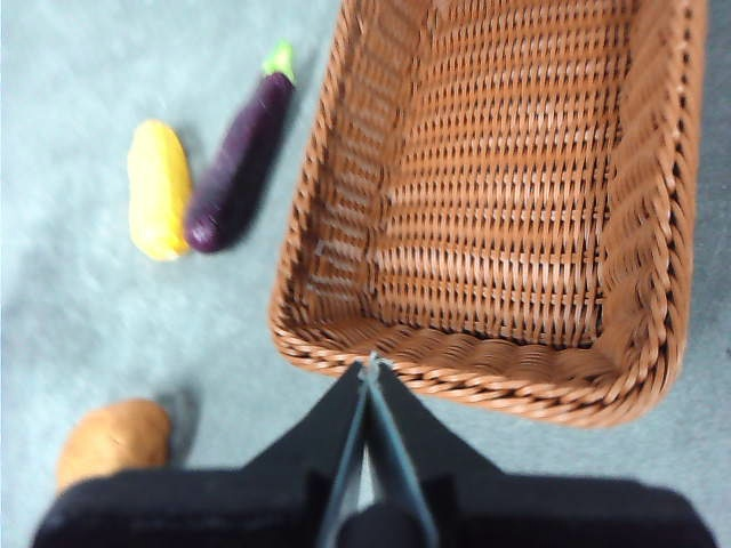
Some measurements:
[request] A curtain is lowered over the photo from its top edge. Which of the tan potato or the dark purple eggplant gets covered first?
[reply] The dark purple eggplant.
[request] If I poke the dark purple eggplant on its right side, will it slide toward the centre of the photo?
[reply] No.
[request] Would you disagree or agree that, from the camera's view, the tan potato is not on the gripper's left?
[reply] Disagree.
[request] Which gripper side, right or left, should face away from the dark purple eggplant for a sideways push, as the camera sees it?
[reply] Right.
